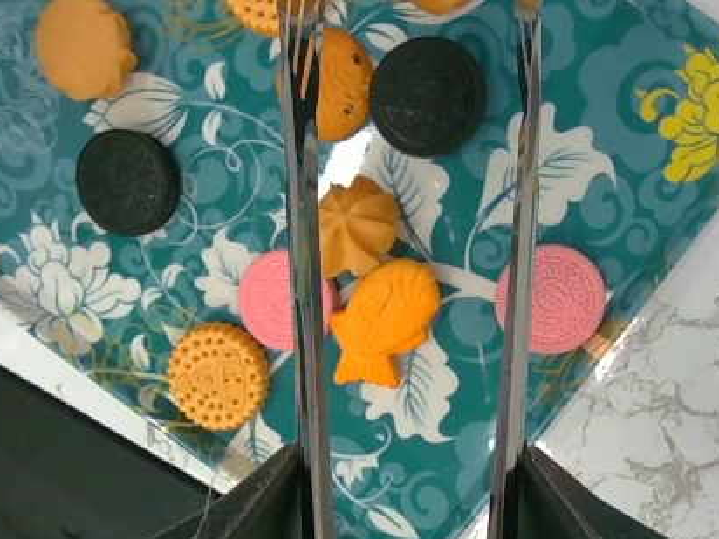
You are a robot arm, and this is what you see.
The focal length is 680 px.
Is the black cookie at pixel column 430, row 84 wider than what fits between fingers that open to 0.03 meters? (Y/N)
Y
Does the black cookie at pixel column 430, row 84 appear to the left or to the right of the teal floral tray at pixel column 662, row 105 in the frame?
left
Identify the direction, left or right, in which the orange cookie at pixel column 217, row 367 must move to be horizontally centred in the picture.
right
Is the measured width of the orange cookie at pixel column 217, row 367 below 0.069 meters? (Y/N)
Y
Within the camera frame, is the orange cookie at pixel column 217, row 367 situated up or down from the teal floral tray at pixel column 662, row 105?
down
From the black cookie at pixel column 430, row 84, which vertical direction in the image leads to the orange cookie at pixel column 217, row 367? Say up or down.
down
